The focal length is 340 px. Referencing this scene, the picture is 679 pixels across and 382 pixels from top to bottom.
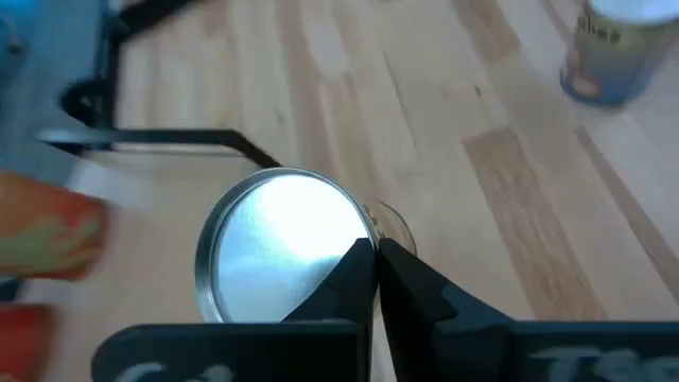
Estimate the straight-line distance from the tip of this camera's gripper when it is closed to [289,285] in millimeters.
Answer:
30

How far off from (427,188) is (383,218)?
0.052 meters

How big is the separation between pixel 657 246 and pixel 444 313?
0.961 feet

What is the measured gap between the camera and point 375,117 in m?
0.385

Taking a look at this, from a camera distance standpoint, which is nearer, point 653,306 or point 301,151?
point 653,306

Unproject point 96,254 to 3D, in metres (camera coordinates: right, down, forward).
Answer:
(-0.182, 0.044, 0.251)

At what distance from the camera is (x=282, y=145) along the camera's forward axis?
1.379 feet

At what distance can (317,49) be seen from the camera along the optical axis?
0.453 metres

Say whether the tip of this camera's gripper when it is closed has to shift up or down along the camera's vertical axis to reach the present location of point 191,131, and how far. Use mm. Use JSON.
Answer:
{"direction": "up", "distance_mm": 59}

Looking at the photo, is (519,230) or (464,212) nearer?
(519,230)

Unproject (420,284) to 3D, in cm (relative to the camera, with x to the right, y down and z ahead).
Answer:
(1.6, 1.9, 7.3)

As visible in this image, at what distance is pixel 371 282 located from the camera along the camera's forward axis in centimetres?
7.7

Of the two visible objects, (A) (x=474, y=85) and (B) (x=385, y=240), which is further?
(A) (x=474, y=85)

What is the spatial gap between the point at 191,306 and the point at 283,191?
0.138 metres

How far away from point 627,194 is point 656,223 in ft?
0.091

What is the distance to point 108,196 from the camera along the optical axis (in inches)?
10.86

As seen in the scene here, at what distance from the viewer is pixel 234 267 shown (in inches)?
4.67

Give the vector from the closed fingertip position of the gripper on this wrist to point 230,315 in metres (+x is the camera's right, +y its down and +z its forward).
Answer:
(-0.048, 0.022, 0.007)

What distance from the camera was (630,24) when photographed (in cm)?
22.2

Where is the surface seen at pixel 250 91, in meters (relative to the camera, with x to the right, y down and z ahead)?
(-0.127, -0.141, 0.472)

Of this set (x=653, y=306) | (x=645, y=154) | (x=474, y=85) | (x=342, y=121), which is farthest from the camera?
(x=342, y=121)

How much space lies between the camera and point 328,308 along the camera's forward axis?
63mm

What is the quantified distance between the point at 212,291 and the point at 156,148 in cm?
21.3

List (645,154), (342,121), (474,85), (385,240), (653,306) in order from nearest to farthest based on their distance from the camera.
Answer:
(385,240) < (653,306) < (645,154) < (474,85) < (342,121)

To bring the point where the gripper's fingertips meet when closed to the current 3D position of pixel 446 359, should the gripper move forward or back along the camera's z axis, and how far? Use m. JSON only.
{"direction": "back", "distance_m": 0.056}

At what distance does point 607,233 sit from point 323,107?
308mm

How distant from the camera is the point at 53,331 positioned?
243mm
